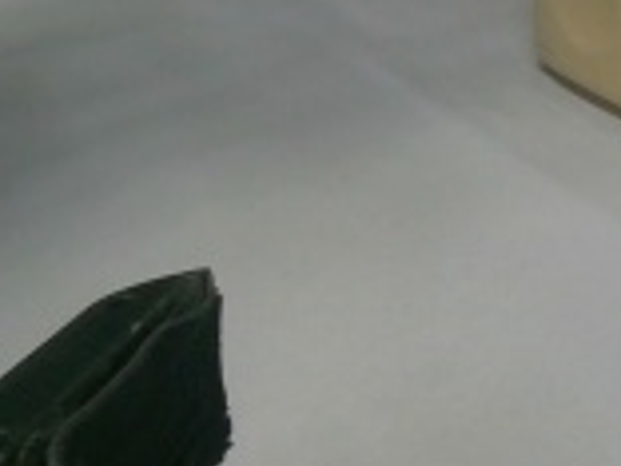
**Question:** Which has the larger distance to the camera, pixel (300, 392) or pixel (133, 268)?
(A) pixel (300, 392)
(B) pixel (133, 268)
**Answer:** (B) pixel (133, 268)

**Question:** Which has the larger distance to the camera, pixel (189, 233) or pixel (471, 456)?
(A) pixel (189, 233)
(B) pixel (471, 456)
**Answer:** (A) pixel (189, 233)

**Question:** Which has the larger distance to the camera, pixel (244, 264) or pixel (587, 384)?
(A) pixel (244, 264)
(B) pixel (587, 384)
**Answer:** (A) pixel (244, 264)

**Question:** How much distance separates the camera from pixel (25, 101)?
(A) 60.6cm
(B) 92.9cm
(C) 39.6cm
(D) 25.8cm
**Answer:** (C) 39.6cm

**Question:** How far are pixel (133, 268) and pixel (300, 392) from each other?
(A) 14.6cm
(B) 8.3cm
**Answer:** (B) 8.3cm

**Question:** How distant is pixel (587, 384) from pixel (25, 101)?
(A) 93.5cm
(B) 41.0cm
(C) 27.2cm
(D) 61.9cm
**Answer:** (C) 27.2cm

